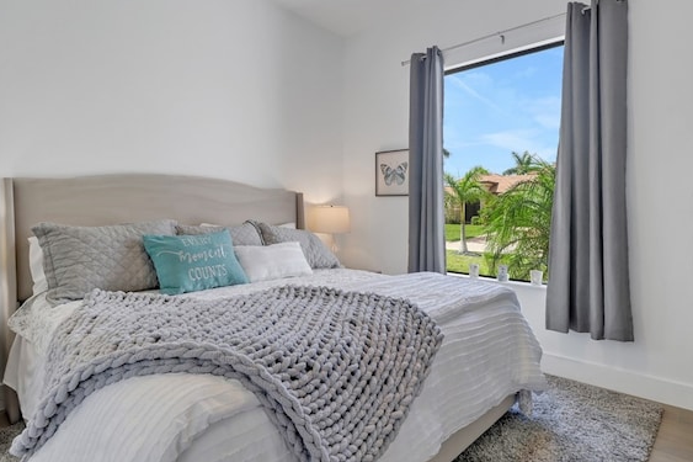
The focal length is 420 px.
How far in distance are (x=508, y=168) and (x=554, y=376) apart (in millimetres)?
1526

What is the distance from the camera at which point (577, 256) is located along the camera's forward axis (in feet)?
8.34

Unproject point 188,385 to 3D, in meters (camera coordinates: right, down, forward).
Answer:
(-0.37, 0.36, 0.99)

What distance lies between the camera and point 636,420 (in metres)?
2.10

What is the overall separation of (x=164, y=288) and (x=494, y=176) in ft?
8.15

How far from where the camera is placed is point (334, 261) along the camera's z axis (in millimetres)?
3109

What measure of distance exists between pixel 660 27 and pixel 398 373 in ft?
8.22

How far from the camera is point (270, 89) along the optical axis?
11.5 feet

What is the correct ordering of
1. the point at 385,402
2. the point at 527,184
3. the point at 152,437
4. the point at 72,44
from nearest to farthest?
the point at 152,437 < the point at 385,402 < the point at 72,44 < the point at 527,184

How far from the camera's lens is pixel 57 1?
7.83 feet

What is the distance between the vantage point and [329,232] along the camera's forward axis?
146 inches

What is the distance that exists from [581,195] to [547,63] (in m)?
1.07

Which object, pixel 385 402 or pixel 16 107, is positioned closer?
pixel 385 402

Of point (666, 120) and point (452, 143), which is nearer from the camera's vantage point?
point (666, 120)

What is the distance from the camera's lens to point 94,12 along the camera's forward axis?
8.30ft

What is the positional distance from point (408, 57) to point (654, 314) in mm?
2649

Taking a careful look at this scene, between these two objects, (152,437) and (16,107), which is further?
(16,107)

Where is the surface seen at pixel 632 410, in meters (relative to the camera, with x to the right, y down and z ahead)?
(1.56, 0.98, 2.22)

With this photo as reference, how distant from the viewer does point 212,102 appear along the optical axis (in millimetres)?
3120

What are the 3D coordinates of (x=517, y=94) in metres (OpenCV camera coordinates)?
(1.30, -1.04, 3.13)

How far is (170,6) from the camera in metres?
2.87

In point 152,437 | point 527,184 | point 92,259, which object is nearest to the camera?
point 152,437

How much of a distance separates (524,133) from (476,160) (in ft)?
1.40
